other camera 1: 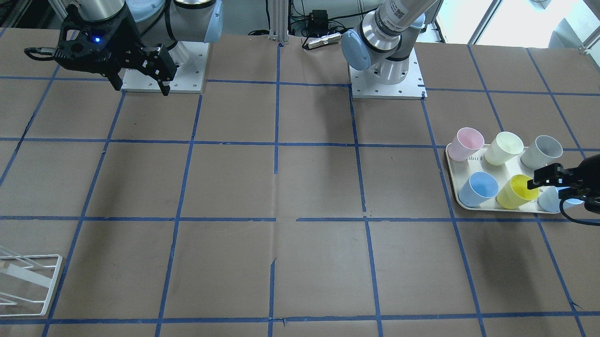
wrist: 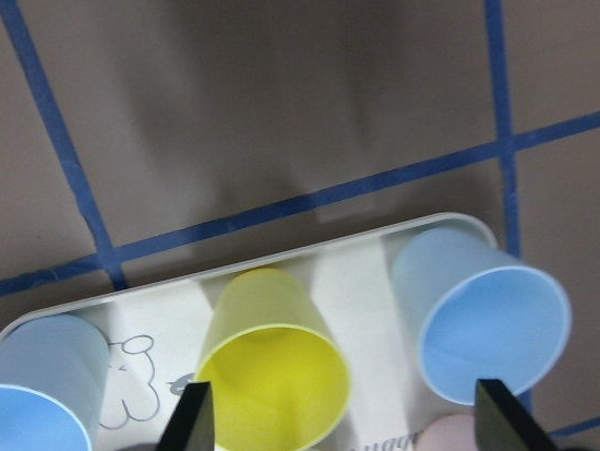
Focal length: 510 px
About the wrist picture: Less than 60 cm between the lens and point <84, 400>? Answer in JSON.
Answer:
{"estimate": true}
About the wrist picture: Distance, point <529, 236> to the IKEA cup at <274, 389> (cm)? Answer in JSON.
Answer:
{"estimate_cm": 18.8}
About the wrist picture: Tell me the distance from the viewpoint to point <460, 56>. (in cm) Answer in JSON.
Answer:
{"estimate_cm": 27.8}
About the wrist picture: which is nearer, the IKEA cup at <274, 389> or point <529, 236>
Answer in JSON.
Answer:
{"estimate": "IKEA cup at <274, 389>"}
